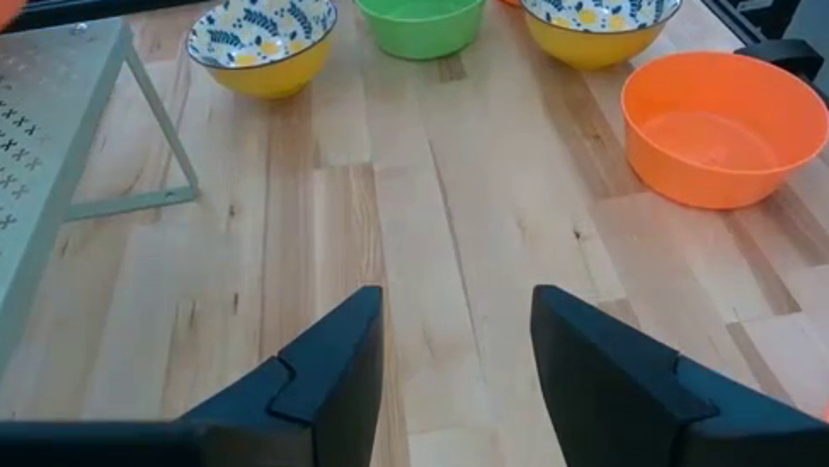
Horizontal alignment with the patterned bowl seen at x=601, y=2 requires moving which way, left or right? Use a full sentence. The side of the gripper that the patterned bowl seen at x=601, y=2 is on is the right.
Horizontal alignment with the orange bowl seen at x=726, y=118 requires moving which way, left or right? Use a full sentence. The side of the gripper that the orange bowl seen at x=726, y=118 is on is the right.
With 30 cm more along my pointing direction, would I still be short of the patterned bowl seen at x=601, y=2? yes
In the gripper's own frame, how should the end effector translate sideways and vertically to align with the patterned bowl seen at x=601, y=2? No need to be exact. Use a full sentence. The sideways and vertical offset from the gripper's axis to the patterned bowl seen at x=601, y=2 is 15 cm right and 7 cm up.
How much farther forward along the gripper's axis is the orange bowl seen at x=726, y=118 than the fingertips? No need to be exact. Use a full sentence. The approach depth from the fingertips to the orange bowl seen at x=726, y=118 is about 29 cm.
